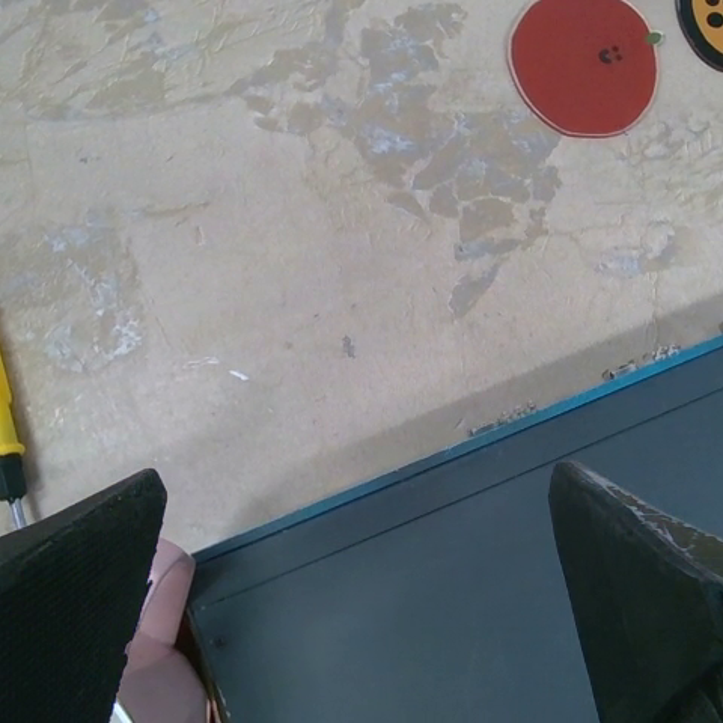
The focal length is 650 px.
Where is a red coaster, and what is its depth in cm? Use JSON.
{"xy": [583, 51], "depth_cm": 34.0}
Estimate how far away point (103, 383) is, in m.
0.304
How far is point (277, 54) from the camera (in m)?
0.338
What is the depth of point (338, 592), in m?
0.246
